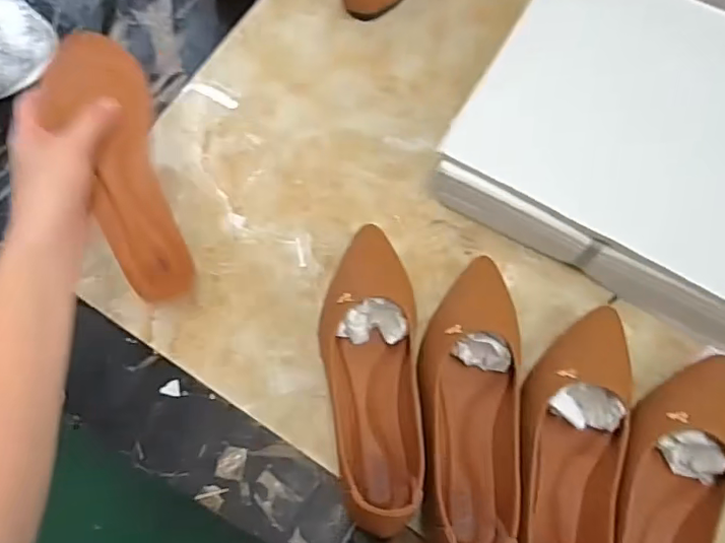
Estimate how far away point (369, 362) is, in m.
0.47
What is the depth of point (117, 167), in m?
0.42
